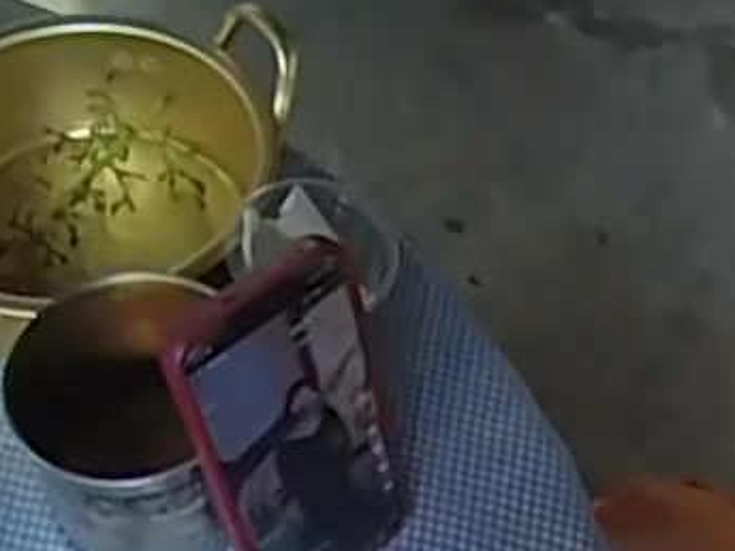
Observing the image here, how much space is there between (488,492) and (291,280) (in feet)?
0.57

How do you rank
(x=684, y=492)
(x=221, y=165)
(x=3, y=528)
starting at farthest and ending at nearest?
(x=684, y=492), (x=221, y=165), (x=3, y=528)

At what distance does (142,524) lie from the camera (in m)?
0.51

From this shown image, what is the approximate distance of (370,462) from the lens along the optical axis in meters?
0.53

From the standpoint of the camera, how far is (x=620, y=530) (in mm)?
1057

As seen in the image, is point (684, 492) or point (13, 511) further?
point (684, 492)

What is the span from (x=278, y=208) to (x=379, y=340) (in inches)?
2.89

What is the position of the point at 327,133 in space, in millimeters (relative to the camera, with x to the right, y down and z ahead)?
(-58, -212, 1970)

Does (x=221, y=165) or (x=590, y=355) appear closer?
(x=221, y=165)

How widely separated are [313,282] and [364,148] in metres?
1.52

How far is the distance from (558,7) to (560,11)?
0.02 meters

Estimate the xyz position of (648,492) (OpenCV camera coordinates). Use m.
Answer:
(0.227, 0.175, 1.050)

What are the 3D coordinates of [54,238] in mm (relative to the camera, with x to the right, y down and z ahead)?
(-149, -18, 636)

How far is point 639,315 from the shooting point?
1.70 m

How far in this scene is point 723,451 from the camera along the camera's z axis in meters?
1.47

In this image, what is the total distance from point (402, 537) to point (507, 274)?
1149 millimetres

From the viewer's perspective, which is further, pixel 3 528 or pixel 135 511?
pixel 3 528

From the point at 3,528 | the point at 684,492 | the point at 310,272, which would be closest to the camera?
the point at 310,272

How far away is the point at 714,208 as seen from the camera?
1.70 m

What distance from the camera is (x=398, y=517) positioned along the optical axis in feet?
1.82

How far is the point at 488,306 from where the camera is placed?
1683mm

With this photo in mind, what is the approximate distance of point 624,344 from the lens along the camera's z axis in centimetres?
169.6

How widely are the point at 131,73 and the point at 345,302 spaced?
25.5 centimetres
